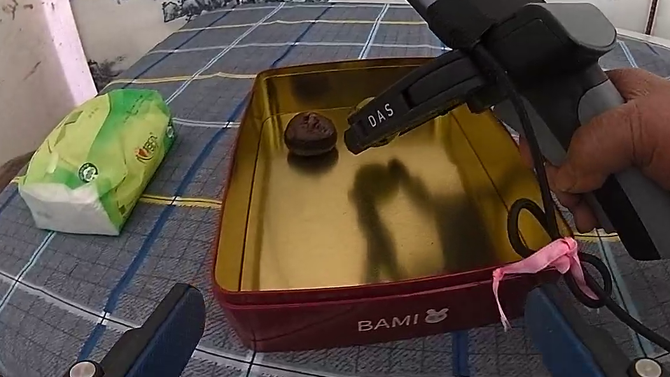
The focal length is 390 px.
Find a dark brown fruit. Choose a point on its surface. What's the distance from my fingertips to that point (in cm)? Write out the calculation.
Where the fingertips would meet: at (365, 276), depth: about 13.1 cm
Dark brown fruit: at (310, 134), depth: about 30.0 cm
Forward = object depth - fingertip depth = 30.0 - 13.1 = 16.9 cm
Right of the fingertips: about -4.3 cm
Down from the fingertips: about -6.6 cm
Total distance = sqrt(forward^2 + right^2 + down^2) = sqrt(16.9^2 + (-4.3)^2 + (-6.6)^2) = 18.6 cm
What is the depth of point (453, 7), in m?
0.148
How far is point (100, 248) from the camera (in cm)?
23.4
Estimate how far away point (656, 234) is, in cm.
14.3
